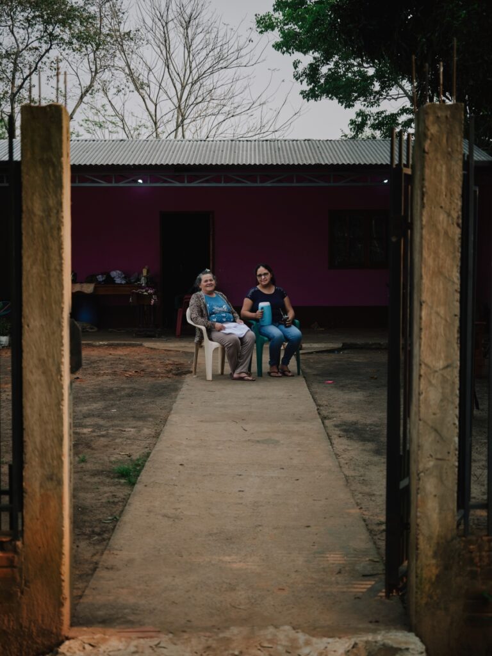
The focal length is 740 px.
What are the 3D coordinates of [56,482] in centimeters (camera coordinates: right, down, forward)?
(-71, 58, 275)

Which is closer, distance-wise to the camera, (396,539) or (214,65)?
(396,539)

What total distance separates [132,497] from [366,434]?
2535mm

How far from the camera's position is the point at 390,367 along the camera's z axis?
119 inches

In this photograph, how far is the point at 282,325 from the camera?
9469 mm

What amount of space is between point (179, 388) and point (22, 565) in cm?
584

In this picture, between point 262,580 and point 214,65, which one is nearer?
point 262,580

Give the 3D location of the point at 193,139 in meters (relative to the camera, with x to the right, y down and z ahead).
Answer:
(-1.26, -4.55, 17.81)

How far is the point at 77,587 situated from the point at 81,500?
4.14 feet

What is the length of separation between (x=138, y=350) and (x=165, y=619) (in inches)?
386

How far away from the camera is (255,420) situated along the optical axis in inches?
263

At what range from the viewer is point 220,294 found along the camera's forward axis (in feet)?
30.9

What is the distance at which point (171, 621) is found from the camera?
9.52ft

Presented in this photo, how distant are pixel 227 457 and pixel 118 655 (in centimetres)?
276

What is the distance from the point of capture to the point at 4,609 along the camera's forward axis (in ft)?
9.16

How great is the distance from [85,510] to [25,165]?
90.8 inches

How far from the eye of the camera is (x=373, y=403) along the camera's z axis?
7742 mm

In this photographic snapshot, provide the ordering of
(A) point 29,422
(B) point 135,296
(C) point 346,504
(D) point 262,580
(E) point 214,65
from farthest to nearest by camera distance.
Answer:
(E) point 214,65
(B) point 135,296
(C) point 346,504
(D) point 262,580
(A) point 29,422

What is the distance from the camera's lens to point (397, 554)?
307 cm

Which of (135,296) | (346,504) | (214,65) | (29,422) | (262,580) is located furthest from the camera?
(214,65)

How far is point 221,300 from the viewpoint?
366 inches

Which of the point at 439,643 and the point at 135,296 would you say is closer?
the point at 439,643

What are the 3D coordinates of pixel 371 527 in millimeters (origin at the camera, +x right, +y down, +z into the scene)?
(684, 1085, 4000)
